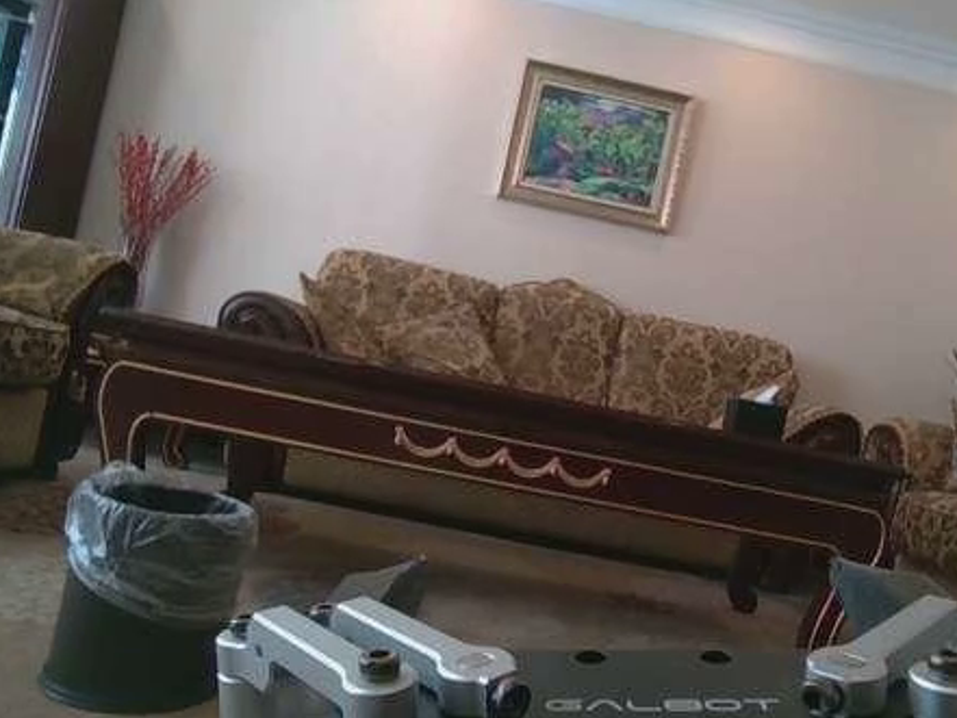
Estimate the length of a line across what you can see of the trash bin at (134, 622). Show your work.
Actual size ≈ 33.6 cm
Endpoints: (110, 711), (173, 483)
Size in the image = √((173 - 110)² + (711 - 483)²) = 237 px
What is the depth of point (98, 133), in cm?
375.6
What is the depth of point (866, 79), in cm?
398.4
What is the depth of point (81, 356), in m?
2.362
